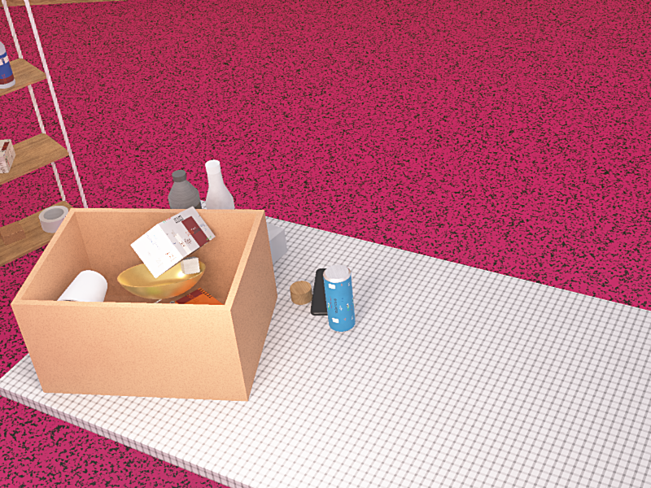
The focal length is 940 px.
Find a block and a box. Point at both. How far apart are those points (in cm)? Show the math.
Block: at (190, 265), depth: about 181.8 cm
Box: at (172, 241), depth: about 166.4 cm
Offset across the image: about 4.7 cm
Depth offset = 181.8 - 166.4 = 15.4 cm
Total distance = sqrt(offset across the image^2 + depth offset^2) = sqrt(4.7^2 + 15.4^2) = 16.1 cm
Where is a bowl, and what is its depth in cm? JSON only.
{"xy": [159, 292], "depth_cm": 174.6}
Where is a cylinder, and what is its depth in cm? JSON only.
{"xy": [301, 293], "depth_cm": 192.0}
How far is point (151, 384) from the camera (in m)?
1.735
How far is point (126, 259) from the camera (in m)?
1.943
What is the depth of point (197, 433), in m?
1.673
